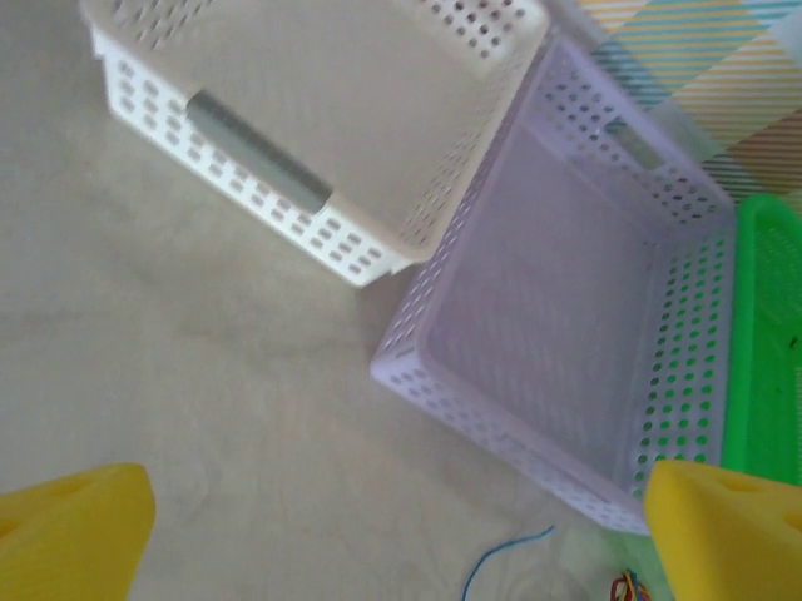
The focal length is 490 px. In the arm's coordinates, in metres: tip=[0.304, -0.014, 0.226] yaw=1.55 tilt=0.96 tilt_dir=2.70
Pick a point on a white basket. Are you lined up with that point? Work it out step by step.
White basket: at (352, 113)
Where the gripper would land if it went straight down: (200, 497)
Gap right in the image ≈ 0.071 m
Gap up in the image ≈ 0.274 m
Image right, in the arm's axes = (cos(yaw), sin(yaw)) = (cos(1.55), sin(1.55)) = (0.021, 1.000)
Image up, in the arm's axes = (-sin(yaw), cos(yaw)) = (-1.000, 0.021)
Move = gap right × image right + gap up × image up = 0.071 × (0.021, 1.000) + 0.274 × (-1.000, 0.021) = (-0.273, 0.077) m
Target = tip + move = (0.304, -0.014) + (-0.273, 0.077) = (0.031, 0.063) m
Length of the move = √((-0.273)² + 0.077²) = 0.284 m
Lined up (within 0.02 m)? 0.284 ≥ 0.02, so no
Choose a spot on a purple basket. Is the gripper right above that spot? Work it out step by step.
Purple basket: at (560, 332)
Where the gripper would land if it went straight down: (200, 497)
Gap right in the image ≈ 0.272 m
Gap up in the image ≈ 0.130 m
Image right, in the arm's axes = (cos(yaw), sin(yaw)) = (cos(1.55), sin(1.55)) = (0.021, 1.000)
Image up, in the arm's axes = (-sin(yaw), cos(yaw)) = (-1.000, 0.021)
Move = gap right × image right + gap up × image up = 0.272 × (0.021, 1.000) + 0.130 × (-1.000, 0.021) = (-0.124, 0.275) m
Target = tip + move = (0.304, -0.014) + (-0.124, 0.275) = (0.180, 0.261) m
Length of the move = √((-0.124)² + 0.275²) = 0.302 m
Lined up (within 0.02 m)? 0.302 ≥ 0.02, so no
